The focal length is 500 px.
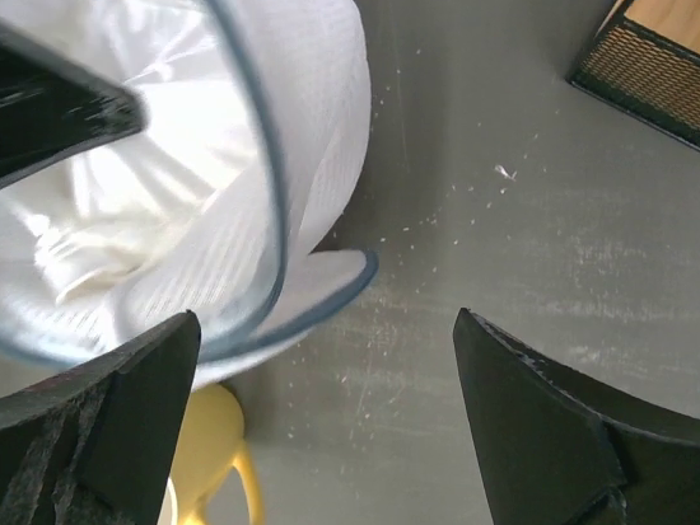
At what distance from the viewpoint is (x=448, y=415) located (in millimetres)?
317

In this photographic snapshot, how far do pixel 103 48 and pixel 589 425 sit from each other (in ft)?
0.703

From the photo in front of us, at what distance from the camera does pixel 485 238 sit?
0.301m

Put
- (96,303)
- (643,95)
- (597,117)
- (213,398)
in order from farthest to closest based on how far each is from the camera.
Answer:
1. (213,398)
2. (597,117)
3. (643,95)
4. (96,303)

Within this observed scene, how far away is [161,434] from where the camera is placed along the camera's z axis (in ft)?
0.380

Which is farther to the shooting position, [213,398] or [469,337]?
[213,398]

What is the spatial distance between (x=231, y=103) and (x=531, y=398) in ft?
0.519

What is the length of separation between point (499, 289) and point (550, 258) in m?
0.034

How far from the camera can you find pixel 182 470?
26.0 centimetres

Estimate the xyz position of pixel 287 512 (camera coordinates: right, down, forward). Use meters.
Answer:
(-0.044, 0.177, 0.351)

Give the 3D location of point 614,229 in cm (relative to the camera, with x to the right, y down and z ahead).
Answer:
(15.0, -1.9, 28.4)

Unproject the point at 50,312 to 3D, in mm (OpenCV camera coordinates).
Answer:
(-109, 18, 177)

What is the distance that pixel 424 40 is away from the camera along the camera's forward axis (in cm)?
29.7

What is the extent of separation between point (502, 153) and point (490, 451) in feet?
0.701

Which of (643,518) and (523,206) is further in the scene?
(523,206)

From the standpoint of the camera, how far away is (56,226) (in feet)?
0.622

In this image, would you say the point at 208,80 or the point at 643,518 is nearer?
the point at 643,518

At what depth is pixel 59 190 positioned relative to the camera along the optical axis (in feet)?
0.622

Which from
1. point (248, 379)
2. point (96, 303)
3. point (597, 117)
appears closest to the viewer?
point (96, 303)

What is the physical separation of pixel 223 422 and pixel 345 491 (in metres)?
0.097

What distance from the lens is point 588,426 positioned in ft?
0.246

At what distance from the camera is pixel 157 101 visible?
196mm

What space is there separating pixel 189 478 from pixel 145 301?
5.30 inches
